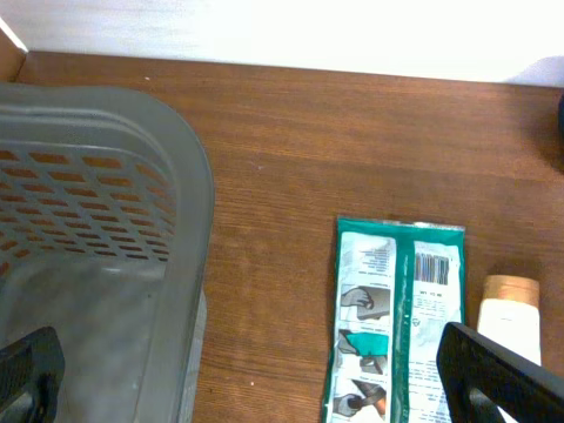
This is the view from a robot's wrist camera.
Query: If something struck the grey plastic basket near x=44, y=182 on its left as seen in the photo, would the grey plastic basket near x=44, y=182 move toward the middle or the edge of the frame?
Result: The middle.
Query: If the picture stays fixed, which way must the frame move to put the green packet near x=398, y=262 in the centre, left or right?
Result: Right.
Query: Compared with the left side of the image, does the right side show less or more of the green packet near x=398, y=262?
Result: More.
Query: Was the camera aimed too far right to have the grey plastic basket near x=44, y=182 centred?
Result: Yes.
